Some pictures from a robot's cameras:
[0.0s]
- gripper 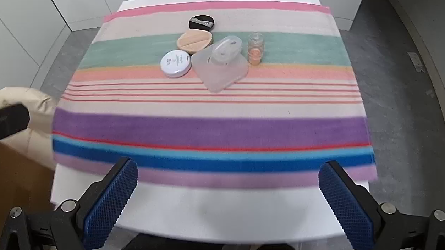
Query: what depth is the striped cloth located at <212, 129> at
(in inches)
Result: 13.1 inches
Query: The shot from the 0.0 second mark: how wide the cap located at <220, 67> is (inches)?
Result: 3.3 inches
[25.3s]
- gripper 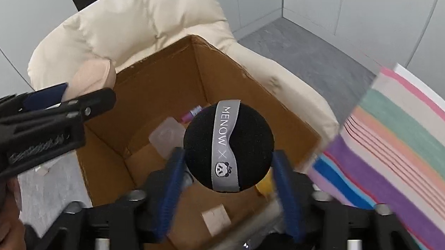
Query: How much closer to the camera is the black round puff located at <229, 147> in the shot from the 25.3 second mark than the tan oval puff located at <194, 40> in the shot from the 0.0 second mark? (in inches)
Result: 11.8 inches
